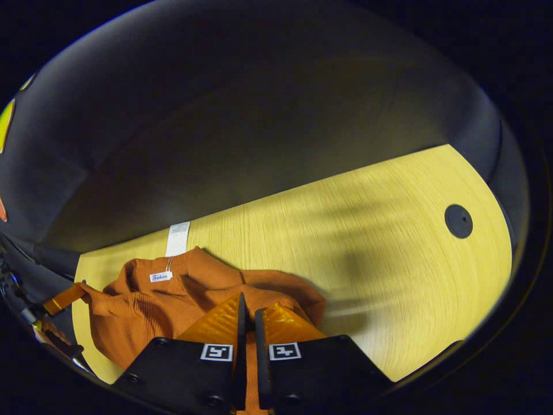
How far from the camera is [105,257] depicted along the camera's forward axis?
30.4 centimetres

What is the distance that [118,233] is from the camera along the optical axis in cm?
25.7

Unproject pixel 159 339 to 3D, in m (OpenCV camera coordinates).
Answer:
(-0.053, 0.072, 0.053)

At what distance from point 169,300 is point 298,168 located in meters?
0.257

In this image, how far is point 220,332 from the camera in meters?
0.077

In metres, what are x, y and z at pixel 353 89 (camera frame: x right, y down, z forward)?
(0.078, -0.125, 0.130)

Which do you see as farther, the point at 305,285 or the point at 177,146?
the point at 305,285

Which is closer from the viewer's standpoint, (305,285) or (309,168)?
(305,285)

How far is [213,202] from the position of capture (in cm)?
24.4

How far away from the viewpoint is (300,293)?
0.552 feet

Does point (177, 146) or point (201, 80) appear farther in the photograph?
point (177, 146)

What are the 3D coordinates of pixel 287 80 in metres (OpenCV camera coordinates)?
(0.013, -0.113, 0.115)

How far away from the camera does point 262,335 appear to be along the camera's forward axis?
3.07 inches

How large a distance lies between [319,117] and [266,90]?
0.061 metres

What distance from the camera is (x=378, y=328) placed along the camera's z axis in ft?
0.420

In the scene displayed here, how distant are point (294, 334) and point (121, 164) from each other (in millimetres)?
217

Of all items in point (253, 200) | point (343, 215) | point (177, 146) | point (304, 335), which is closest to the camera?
point (304, 335)

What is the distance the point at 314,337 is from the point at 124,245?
16.81 inches

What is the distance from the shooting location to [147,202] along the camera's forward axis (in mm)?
200

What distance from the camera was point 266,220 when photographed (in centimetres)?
24.6

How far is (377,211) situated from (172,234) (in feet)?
1.046

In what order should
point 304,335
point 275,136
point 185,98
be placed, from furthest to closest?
point 275,136
point 185,98
point 304,335

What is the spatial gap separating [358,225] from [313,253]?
0.217 feet
